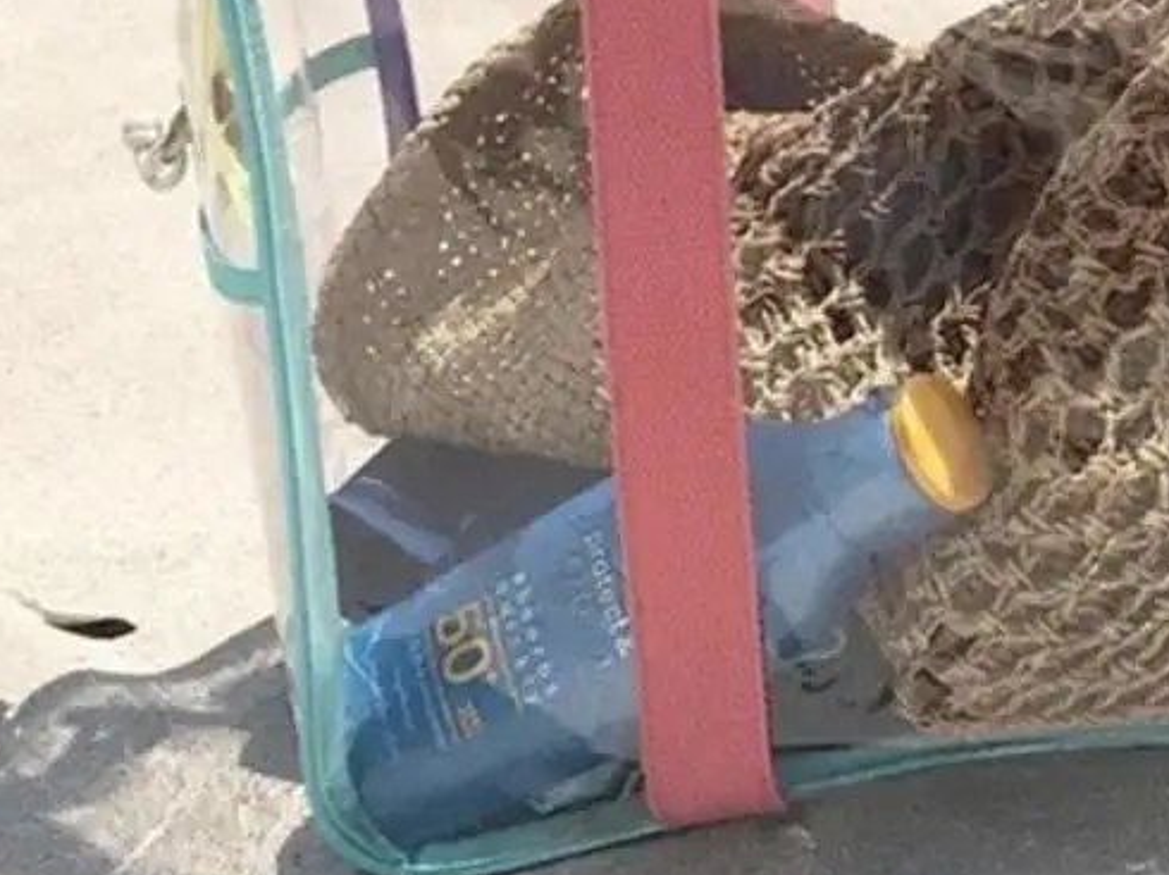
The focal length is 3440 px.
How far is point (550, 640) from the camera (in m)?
1.312
